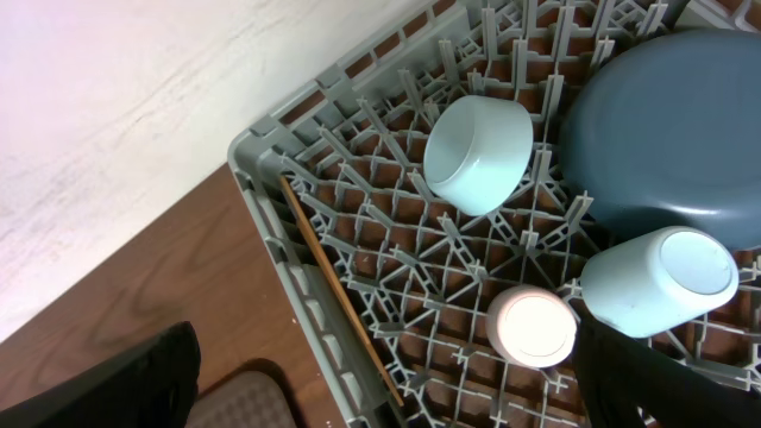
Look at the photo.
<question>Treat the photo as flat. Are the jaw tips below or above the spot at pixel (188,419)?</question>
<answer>The jaw tips appear above the spot at pixel (188,419) in the photo.</answer>
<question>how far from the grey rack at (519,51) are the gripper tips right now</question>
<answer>About 377 mm from the grey rack at (519,51).</answer>
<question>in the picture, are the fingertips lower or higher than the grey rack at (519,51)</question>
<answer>The fingertips are lower in the picture.</answer>
